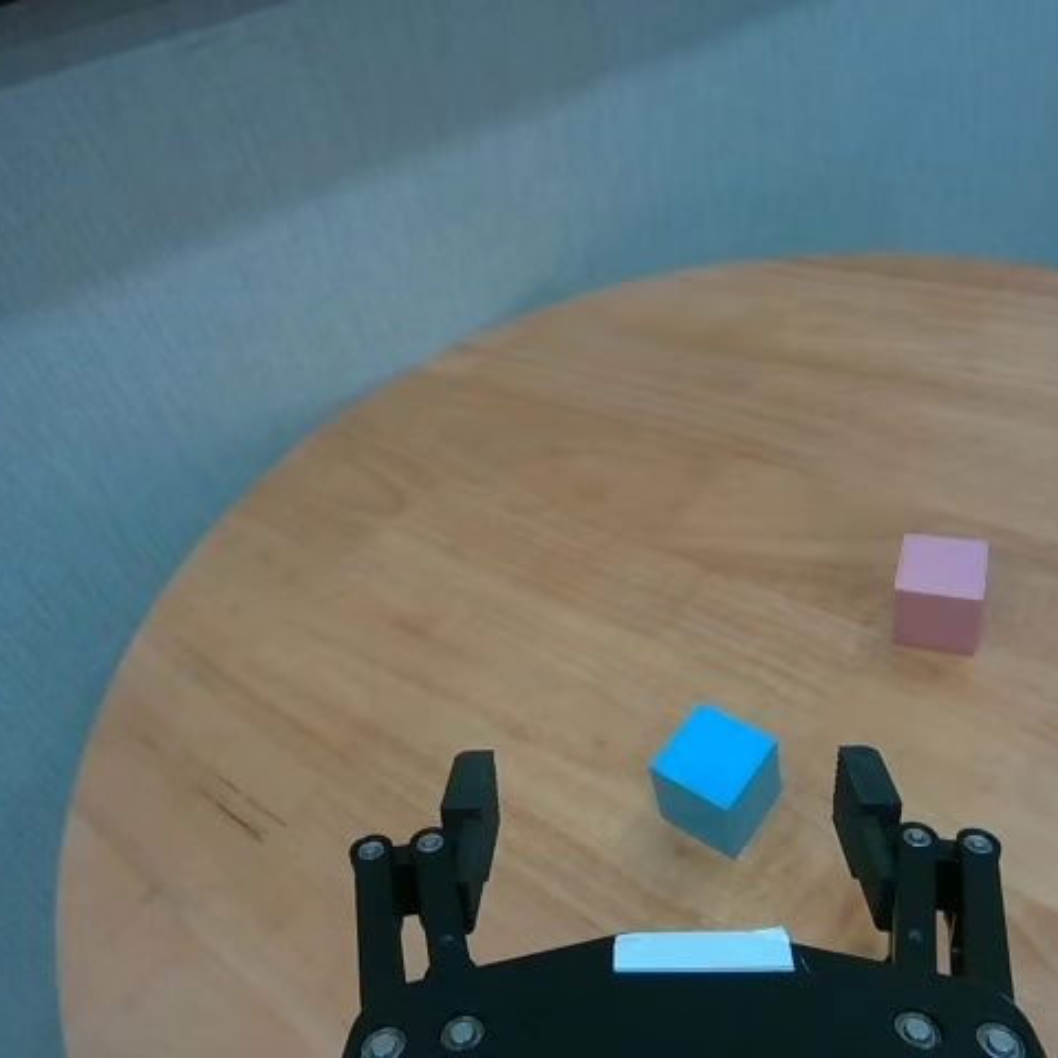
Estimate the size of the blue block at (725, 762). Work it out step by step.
Actual span ≈ 4.1 cm
Endpoints: (683, 830), (749, 725)
Span in pixels = √((749 - 683)² + (830 - 725)²) = 124 px
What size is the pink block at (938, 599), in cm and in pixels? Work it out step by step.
Actual span ≈ 4.1 cm
Endpoints: (933, 647), (946, 538)
Span in pixels = √((946 - 933)² + (647 - 538)²) = 110 px
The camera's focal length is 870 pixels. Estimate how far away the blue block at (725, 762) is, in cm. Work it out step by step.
Depth = focal length × actual span / span in pixels = 870 × 4.1 / 124 = 28.8 cm
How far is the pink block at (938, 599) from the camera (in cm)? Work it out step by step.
Depth = focal length × actual span / span in pixels = 870 × 4.1 / 110 = 32.4 cm
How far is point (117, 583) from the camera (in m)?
0.501
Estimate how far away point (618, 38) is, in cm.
55.0
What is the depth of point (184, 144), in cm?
42.6
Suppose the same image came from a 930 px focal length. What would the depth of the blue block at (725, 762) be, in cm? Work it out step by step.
Depth = focal length × actual span / span in pixels = 930 × 4.1 / 124 = 30.7 cm
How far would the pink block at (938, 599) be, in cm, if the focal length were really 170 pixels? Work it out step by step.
Depth = focal length × actual span / span in pixels = 170 × 4.1 / 110 = 6.3 cm
